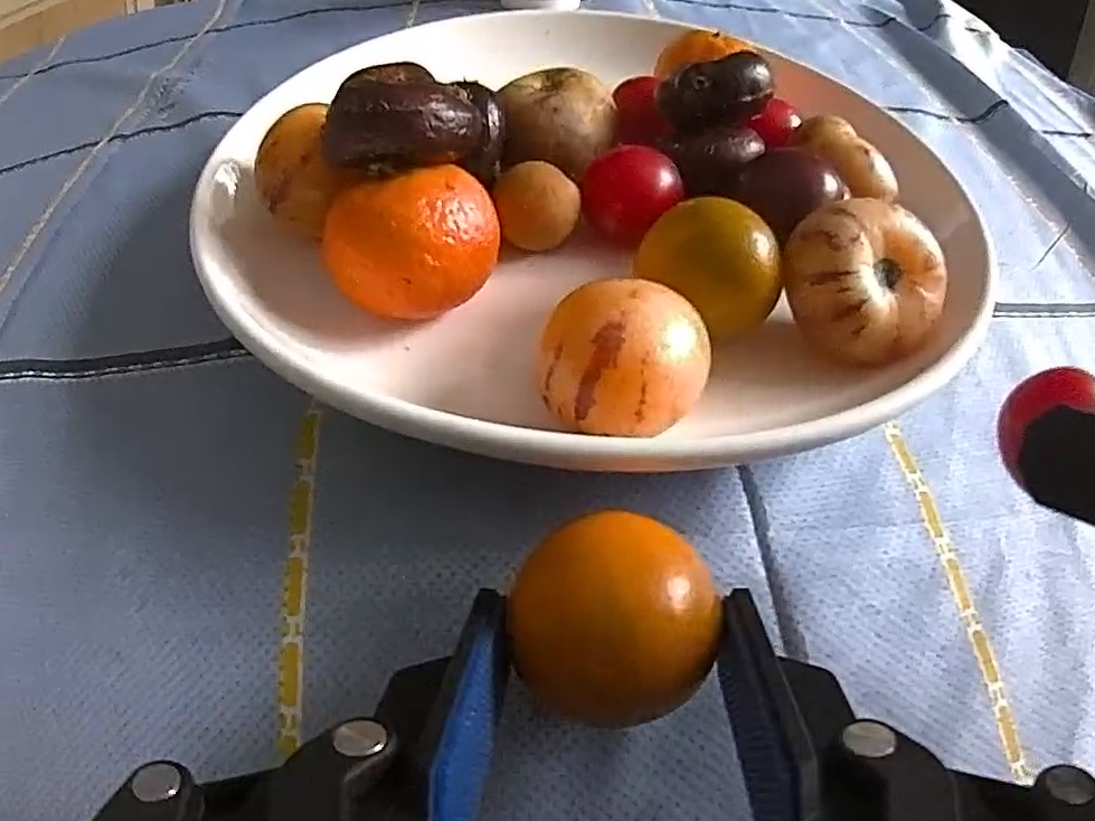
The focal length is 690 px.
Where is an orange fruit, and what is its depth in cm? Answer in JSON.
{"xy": [613, 616], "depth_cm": 10.7}
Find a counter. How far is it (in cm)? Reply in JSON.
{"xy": [64, 488], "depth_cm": 14.7}
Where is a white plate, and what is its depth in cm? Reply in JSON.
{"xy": [952, 329], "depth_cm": 16.8}
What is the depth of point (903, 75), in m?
0.38
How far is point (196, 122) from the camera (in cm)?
26.8
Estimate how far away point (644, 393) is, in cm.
14.0
